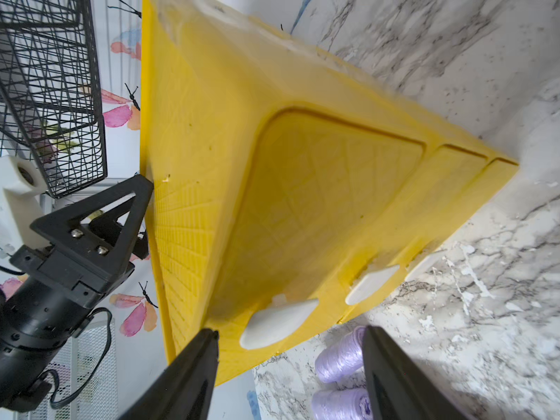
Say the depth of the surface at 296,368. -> 421 millimeters
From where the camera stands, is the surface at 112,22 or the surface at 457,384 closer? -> the surface at 457,384
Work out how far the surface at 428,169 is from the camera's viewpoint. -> 97 millimeters
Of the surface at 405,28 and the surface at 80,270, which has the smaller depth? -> the surface at 80,270
